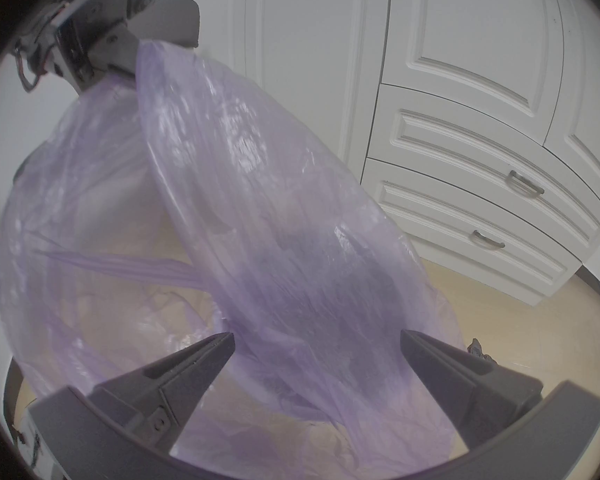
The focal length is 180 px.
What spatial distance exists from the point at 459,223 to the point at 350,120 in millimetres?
393

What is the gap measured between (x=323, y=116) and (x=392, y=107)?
0.577ft

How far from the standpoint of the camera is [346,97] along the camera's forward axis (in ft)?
1.18

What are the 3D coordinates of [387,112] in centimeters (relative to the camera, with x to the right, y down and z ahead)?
(19.3, -29.1, 33.2)

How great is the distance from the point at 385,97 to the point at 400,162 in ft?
0.52

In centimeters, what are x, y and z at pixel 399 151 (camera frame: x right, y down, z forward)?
(23.5, -21.5, 37.1)

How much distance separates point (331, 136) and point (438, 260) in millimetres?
502

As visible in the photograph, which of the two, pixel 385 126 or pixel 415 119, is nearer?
pixel 415 119

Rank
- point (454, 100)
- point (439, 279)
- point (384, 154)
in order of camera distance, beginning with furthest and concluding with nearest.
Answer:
point (439, 279) → point (384, 154) → point (454, 100)

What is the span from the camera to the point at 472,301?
0.39m

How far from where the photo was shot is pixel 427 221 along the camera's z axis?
0.43m

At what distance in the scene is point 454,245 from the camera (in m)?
0.41

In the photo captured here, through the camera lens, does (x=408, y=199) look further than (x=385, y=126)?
Yes

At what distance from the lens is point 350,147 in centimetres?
43.3

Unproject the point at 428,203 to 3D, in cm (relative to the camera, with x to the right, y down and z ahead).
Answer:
(33.5, -9.8, 40.4)

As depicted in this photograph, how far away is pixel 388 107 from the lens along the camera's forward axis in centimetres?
32.4

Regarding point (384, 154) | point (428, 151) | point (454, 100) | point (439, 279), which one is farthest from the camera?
point (439, 279)

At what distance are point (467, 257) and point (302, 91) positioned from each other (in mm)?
673

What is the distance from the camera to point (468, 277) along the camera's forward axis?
1.464ft

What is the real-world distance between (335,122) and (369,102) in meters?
0.10

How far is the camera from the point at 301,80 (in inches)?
14.91

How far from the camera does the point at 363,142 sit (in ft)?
1.34
